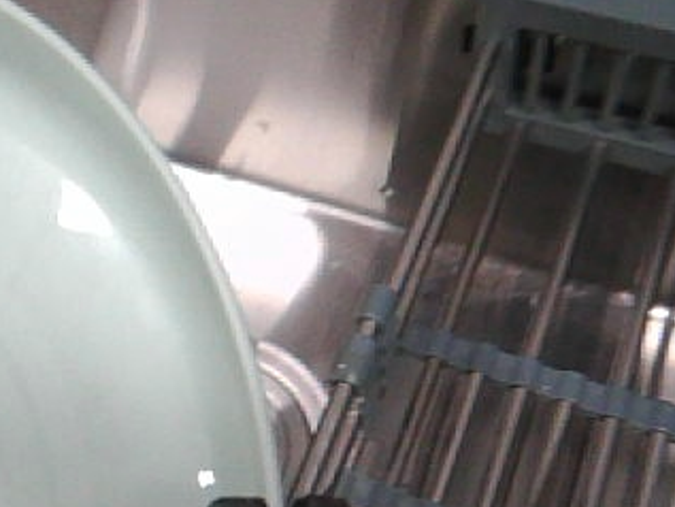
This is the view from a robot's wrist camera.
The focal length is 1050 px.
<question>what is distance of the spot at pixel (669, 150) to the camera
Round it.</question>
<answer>Roughly 0.47 m.</answer>
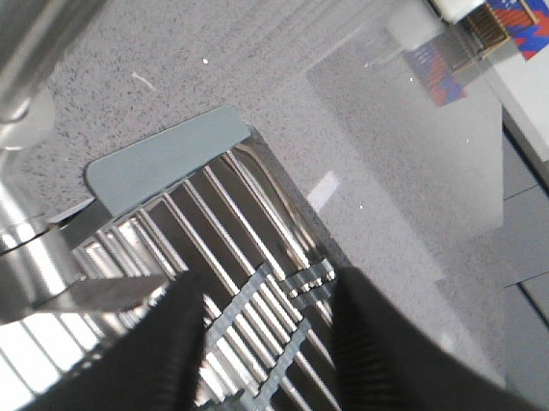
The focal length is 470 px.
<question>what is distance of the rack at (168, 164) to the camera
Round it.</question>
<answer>Roughly 0.37 m.</answer>
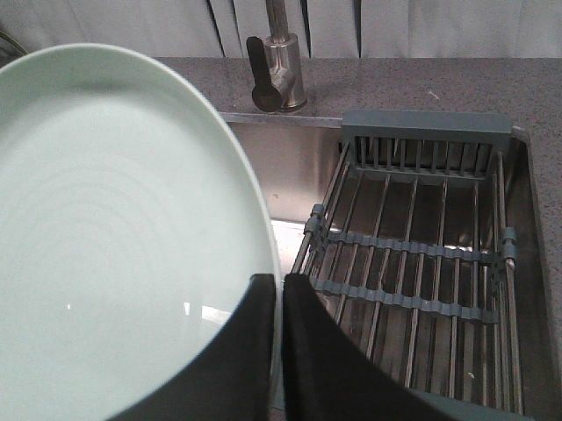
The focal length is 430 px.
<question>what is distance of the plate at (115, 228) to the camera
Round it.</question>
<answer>Roughly 0.17 m.</answer>
